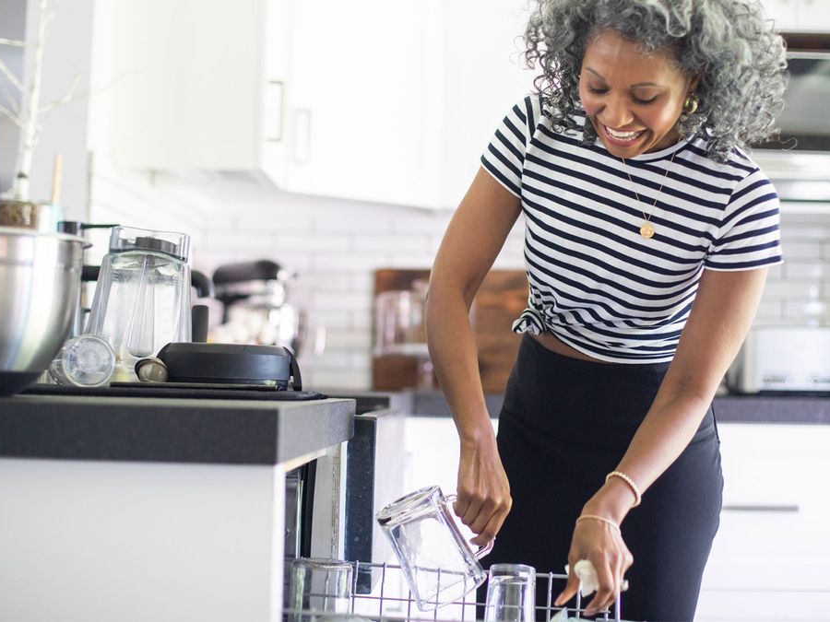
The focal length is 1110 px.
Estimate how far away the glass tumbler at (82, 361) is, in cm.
115.1
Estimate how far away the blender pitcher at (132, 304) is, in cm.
133.3
